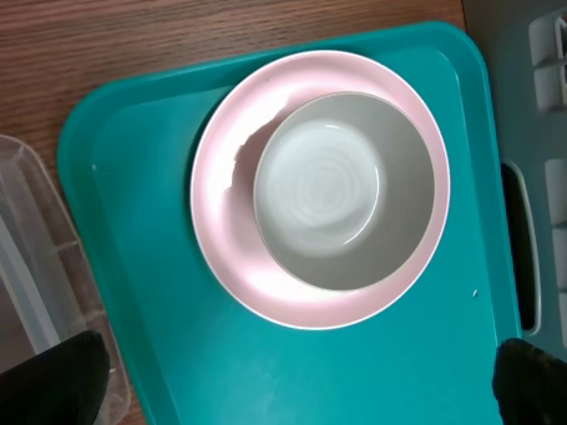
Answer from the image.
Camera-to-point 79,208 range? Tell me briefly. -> Looks like 23.9 cm.
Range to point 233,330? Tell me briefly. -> Point 233,330 sits about 28.6 cm away.
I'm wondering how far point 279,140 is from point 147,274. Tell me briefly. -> About 12.2 cm.
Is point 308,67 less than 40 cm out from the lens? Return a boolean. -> True
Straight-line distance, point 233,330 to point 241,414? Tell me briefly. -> Somewhere around 6.4 cm.
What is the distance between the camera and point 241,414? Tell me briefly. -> 29.5 cm.
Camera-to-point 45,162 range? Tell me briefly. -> Point 45,162 sits about 24.1 cm away.
